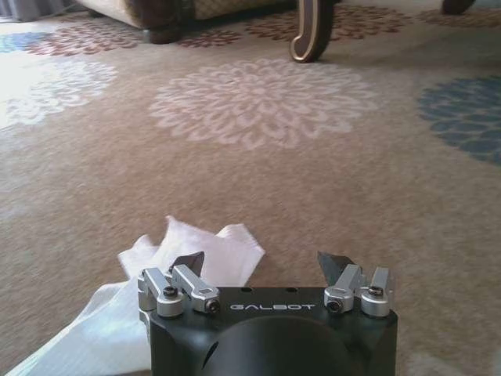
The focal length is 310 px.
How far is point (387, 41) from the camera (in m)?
0.817
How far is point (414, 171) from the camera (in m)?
0.384
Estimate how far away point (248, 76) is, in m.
0.684
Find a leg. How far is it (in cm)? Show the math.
Location: (310, 43)
Endpoints: (299, 28), (330, 33)
Size in pixels = sqrt((330 - 299)**2 + (33 - 28)**2) = 31 px
Physical size ~ 7.4 cm
Depth = focal length * physical size / size in pixels = 310 * 7.4 / 31 = 74.0 cm
